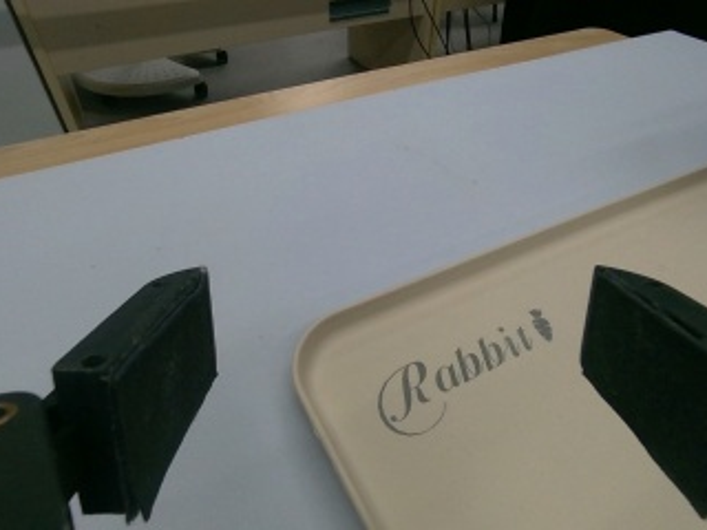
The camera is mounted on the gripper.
which is nearer, the beige tray located at [546, 442] or the surface at [533, 34] The beige tray located at [546, 442].
What distance is the surface at [109, 244] from the camera at? Answer in cm. 28.9 centimetres.
Give an estimate of the distance between the surface at [568, 113] and the surface at [533, 34]. Answer in cm. 105.8 centimetres.
